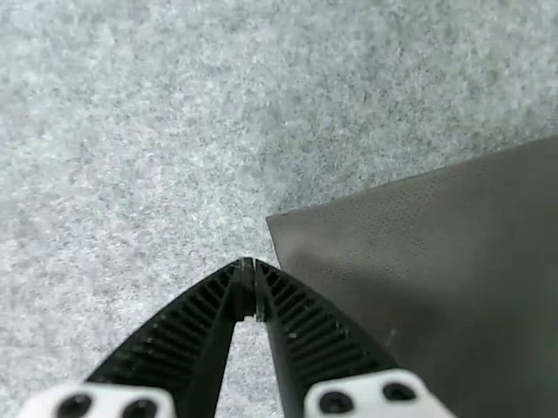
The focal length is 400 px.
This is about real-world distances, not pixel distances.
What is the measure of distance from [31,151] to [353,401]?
148mm

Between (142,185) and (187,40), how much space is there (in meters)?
0.057

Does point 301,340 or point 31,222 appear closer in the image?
point 301,340

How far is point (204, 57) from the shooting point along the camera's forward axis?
0.482 feet

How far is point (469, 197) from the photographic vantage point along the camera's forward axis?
14.5 cm

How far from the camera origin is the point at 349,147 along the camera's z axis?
0.149 metres

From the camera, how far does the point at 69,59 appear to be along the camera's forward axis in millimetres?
150

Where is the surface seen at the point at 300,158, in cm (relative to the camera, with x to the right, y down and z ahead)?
(1.2, -1.7, 15.1)

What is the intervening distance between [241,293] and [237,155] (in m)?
0.056

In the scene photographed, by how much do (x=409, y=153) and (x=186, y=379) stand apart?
11.1 cm

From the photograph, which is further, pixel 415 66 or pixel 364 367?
pixel 415 66

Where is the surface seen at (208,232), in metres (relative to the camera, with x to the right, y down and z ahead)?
(-0.024, 0.012, 0.158)

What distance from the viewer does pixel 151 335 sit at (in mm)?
92

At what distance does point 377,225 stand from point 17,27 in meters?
0.154

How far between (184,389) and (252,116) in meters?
0.100

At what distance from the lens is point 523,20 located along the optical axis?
139 mm

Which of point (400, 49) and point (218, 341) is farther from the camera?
point (400, 49)

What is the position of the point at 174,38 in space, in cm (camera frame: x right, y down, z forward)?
(-3.4, -6.1, 14.6)

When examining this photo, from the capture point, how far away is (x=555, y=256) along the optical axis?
0.146 meters

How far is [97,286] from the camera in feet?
0.539

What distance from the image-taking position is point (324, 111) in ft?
0.484
